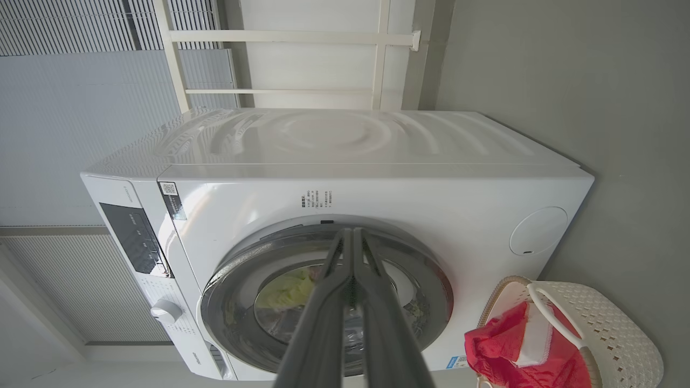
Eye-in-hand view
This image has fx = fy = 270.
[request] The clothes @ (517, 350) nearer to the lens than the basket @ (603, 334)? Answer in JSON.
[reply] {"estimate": false}
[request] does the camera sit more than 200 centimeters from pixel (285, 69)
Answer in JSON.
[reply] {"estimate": false}
